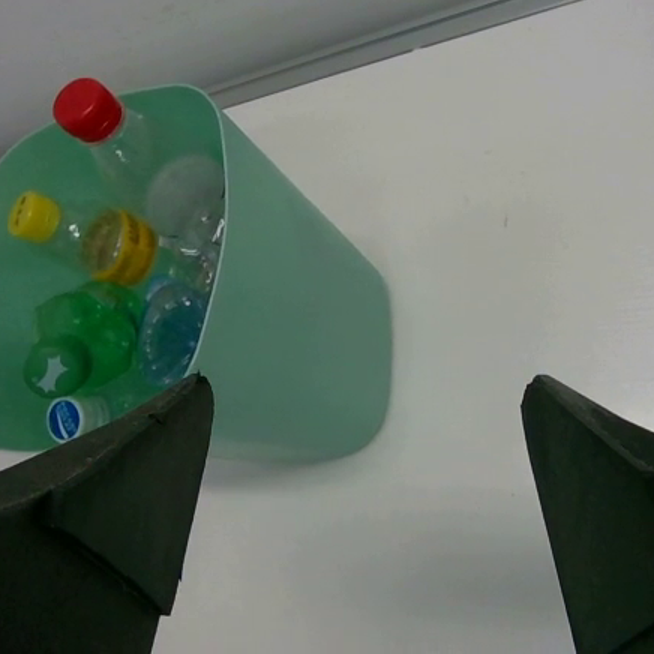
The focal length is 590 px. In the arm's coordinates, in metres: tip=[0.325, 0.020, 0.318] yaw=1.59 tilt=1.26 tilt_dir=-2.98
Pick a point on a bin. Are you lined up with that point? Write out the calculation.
Bin: at (293, 354)
Where the gripper would land if lowered vertically: (563, 479)
Offset right in the picture ≈ -0.121 m
Offset up in the picture ≈ 0.064 m
Picture right, in the arm's axes = (cos(yaw), sin(yaw)) = (cos(1.59), sin(1.59)) = (-0.019, 1.000)
Picture up, in the arm's axes = (-sin(yaw), cos(yaw)) = (-1.000, -0.019)
Move = offset right × picture right + offset up × picture up = -0.121 × (-0.019, 1.000) + 0.064 × (-1.000, -0.019) = (-0.062, -0.122) m
Target = tip + move = (0.325, 0.020) + (-0.062, -0.122) = (0.263, -0.102) m
Distance to move = √((-0.062)² + (-0.122)²) = 0.137 m
Lined up (within 0.02 m)? 0.137 ≥ 0.02, so no
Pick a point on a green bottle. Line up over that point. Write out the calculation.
Green bottle: at (83, 350)
Where the gripper would land if lowered vertically: (563, 479)
Offset right in the picture ≈ -0.208 m
Offset up in the picture ≈ 0.060 m
Picture right, in the arm's axes = (cos(yaw), sin(yaw)) = (cos(1.59), sin(1.59)) = (-0.019, 1.000)
Picture up, in the arm's axes = (-sin(yaw), cos(yaw)) = (-1.000, -0.019)
Move = offset right × picture right + offset up × picture up = -0.208 × (-0.019, 1.000) + 0.060 × (-1.000, -0.019) = (-0.056, -0.209) m
Target = tip + move = (0.325, 0.020) + (-0.056, -0.209) = (0.269, -0.189) m
Distance to move = √((-0.056)² + (-0.209)²) = 0.216 m
Already lined up (within 0.02 m)? 0.216 ≥ 0.02, so no
